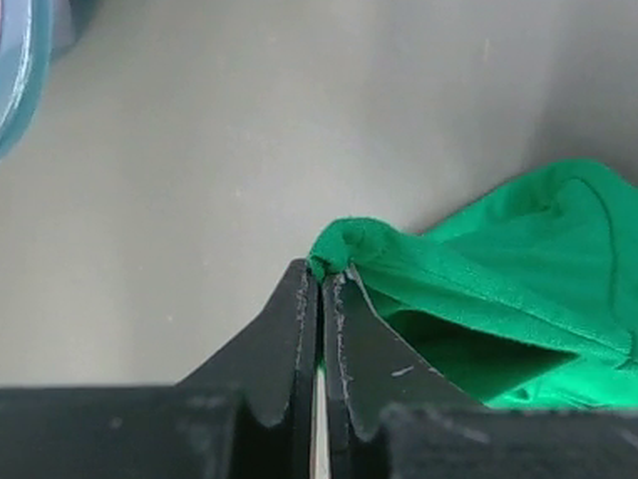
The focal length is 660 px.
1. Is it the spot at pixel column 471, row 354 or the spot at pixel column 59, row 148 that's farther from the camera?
The spot at pixel column 59, row 148
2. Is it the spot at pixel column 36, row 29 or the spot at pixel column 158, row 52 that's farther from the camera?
The spot at pixel column 158, row 52
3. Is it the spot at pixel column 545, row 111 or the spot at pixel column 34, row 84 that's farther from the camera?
The spot at pixel column 545, row 111
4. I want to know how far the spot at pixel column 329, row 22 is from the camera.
9.9 inches
